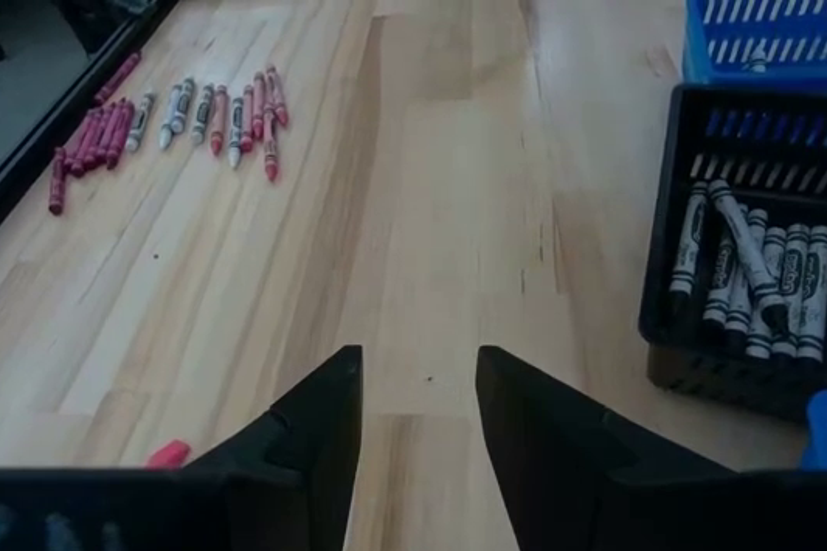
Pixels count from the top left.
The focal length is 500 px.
[request] My fingers vs the black basket @ (795,165): how far apart, left to right? Reply in plain English.
[reply] The side offset from the fingertips to the black basket @ (795,165) works out to 0.193 m right.
[request] How far laterally do the gripper fingers have to travel to be aligned with the silvery-white crayon @ (750,256)? Reply in plain English.
[reply] With respect to the gripper tips, the lateral displacement of the silvery-white crayon @ (750,256) is 0.152 m right.
[request] I want to point straight at the black basket @ (795,165). In my camera view, up or down? Reply in plain English.
[reply] As shown by the wrist cam, the gripper reaches the black basket @ (795,165) in aim by moving up.
[request] Ignoring left-right and up-down, how far ahead of the fingers along the gripper's pointing direction is the silvery-white crayon @ (750,256)? Reply in plain English.
[reply] Only counting the approach direction, the silvery-white crayon @ (750,256) is forward of the fingertip plane by 0.115 m.
[request] How far must the end effector move forward until its tips are level with the black basket @ (795,165)? Reply in plain English.
[reply] In the gripper's forward direction, the gap from the tips to the black basket @ (795,165) measures 0.155 m.
